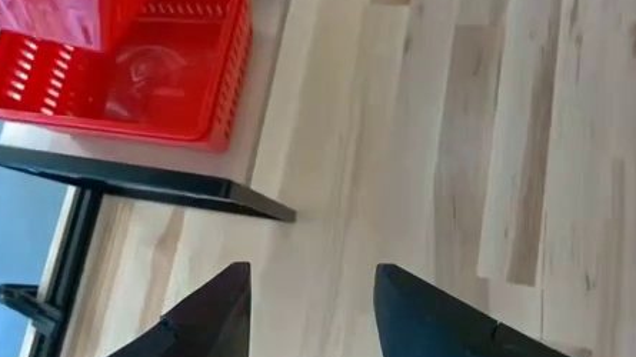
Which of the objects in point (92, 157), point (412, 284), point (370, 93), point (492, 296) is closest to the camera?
point (412, 284)

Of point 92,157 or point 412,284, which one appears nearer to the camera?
point 412,284

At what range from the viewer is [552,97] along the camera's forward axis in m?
0.424

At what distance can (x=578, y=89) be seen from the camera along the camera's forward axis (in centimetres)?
42.3

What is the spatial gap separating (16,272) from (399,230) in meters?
1.446

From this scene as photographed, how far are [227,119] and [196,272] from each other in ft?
0.659

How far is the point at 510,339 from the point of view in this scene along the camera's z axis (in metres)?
0.071

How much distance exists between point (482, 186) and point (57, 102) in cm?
34.1

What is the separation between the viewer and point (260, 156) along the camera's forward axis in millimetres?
450

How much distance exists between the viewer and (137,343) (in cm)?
6.4

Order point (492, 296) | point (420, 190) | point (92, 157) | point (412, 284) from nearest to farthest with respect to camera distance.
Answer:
point (412, 284) → point (92, 157) → point (492, 296) → point (420, 190)

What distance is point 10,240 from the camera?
4.651 ft

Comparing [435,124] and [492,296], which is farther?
[435,124]

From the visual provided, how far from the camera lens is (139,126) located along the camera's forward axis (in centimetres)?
23.9

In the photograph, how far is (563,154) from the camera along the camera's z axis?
408 mm

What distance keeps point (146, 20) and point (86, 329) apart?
296 millimetres

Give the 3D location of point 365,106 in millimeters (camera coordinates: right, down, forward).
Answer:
(43, -68, 449)

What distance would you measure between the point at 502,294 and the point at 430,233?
74mm

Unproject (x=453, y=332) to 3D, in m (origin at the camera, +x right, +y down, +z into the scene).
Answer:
(0.021, 0.024, 0.072)

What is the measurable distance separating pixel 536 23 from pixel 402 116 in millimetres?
148

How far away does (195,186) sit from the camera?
9.97 inches

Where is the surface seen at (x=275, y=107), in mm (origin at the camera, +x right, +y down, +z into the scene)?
(-44, -70, 463)

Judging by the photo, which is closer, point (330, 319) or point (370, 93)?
point (330, 319)
